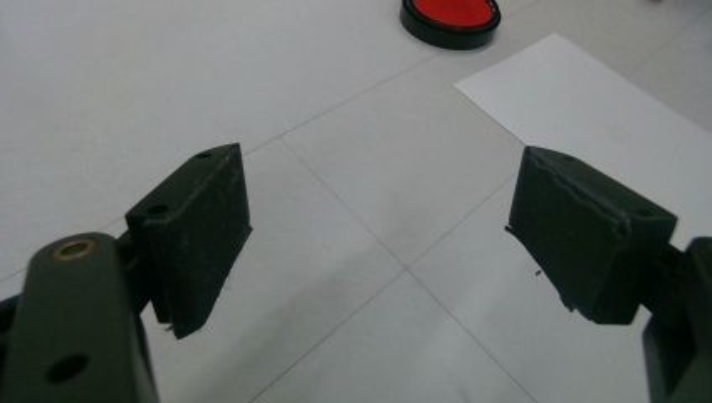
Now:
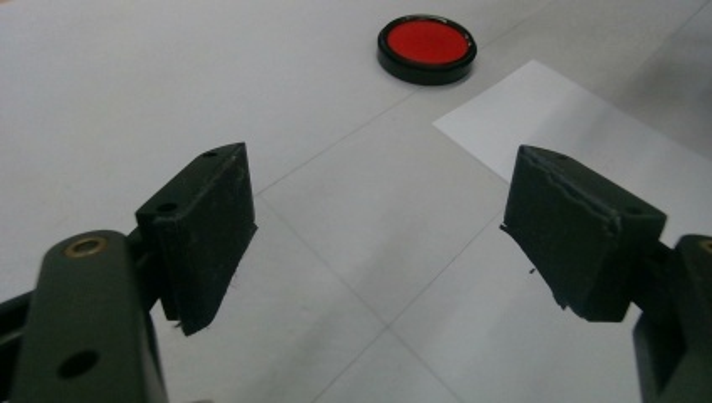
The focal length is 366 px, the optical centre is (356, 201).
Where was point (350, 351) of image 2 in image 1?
[369, 293]
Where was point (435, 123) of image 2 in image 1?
[456, 85]
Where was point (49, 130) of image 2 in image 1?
[58, 58]
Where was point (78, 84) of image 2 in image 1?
[88, 16]
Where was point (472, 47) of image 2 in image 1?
[496, 14]
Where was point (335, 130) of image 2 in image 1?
[355, 83]
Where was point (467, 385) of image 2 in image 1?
[484, 331]
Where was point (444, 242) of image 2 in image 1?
[463, 197]
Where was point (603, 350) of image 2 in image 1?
hidden
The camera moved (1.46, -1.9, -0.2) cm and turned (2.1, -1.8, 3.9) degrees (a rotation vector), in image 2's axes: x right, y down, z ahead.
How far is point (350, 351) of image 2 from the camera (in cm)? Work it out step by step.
Same point in image 1: (369, 293)
Lens distortion: small
Without the rotation = (369, 293) rotated by (-2.1, 1.8, -3.9) degrees = (387, 306)
Disparity in y = 306 - 351 = -45 px
Pixels from centre = 306 - 201 = 105 px
Depth = (focal length * move down - pixels from centre * move ahead) / disparity = (366 * (-1.9) - 105 * (-0.2)) / (-45) = (-695.4 - (-21)) / (-45) = -674.4 / (-45) = 15.0 cm
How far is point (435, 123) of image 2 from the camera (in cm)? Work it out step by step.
Same point in image 1: (456, 85)
Lens distortion: small
Without the rotation = (456, 85) rotated by (-2.1, 1.8, -3.9) degrees = (460, 92)
Disparity in y = 92 - 123 = -31 px
Pixels from centre = 92 - 201 = -109 px
Depth = (focal length * move down - pixels from centre * move ahead) / disparity = (366 * (-1.9) - (-109) * (-0.2)) / (-31) = (-695.4 - 21.8) / (-31) = -717.2 / (-31) = 23.1 cm
